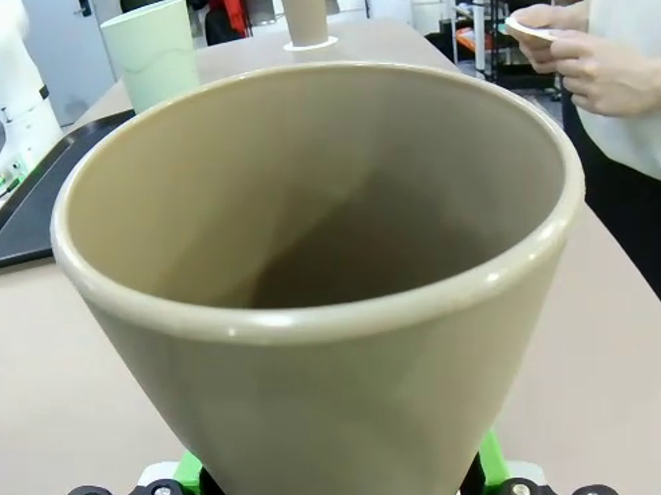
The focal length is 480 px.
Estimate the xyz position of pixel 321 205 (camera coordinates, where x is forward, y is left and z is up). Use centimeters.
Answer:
(11.8, 0.2, 1.0)

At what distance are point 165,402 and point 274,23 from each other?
4.316m

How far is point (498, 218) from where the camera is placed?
0.306 ft

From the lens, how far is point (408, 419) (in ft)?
0.198

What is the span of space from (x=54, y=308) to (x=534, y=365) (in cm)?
32.1

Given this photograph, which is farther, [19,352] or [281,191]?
[19,352]

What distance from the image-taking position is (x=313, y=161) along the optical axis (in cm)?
11.2

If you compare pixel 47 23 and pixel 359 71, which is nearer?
pixel 359 71

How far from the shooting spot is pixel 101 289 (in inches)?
2.12

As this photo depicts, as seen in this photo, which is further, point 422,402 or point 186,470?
point 186,470

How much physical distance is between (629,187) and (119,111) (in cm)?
72.4

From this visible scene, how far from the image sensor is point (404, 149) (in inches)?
4.16

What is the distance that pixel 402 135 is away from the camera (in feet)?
0.343

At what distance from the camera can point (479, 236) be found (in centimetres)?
10.1

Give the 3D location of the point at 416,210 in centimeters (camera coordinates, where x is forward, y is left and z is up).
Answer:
(11.2, -2.0, 0.9)

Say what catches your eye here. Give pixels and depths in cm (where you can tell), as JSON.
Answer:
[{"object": "pale mint green cup", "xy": [153, 55], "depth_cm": 40.3}, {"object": "black rounded-square tray", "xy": [30, 210], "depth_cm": 45.8}, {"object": "matte beige-pink table", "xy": [11, 392], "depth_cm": 25.5}, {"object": "scalloped white paper coaster", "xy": [525, 475], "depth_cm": 9.8}, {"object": "tall tapered matte tan-brown cup", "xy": [319, 297]}]

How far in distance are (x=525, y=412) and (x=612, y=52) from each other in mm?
363

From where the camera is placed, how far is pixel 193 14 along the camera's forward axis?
3.723m
